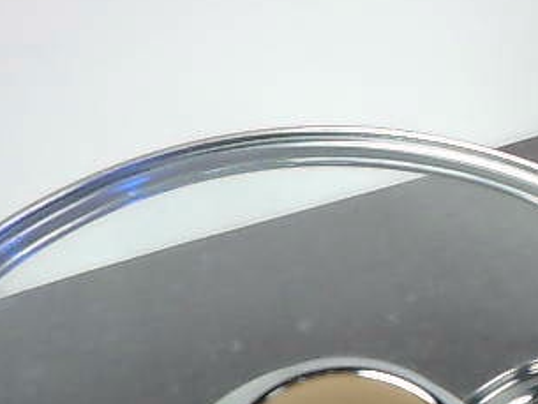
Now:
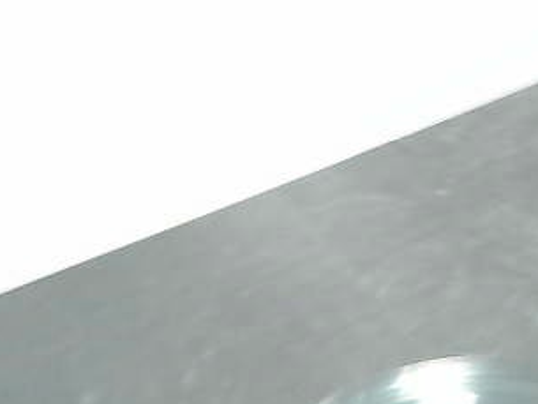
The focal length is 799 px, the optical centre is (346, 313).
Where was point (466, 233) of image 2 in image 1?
out of view
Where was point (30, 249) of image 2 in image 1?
[269, 186]
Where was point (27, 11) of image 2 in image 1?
out of view
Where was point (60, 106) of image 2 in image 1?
[313, 62]
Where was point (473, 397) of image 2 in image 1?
out of view
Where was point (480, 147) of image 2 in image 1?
out of view
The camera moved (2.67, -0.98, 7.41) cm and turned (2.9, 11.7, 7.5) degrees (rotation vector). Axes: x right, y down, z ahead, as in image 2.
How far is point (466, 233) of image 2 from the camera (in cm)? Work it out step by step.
In image 1: out of view, so can't triangulate
Estimated depth ~ 75.0 cm
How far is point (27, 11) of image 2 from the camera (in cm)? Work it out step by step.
In image 1: out of view, so can't triangulate
Estimated depth ~ 66.0 cm
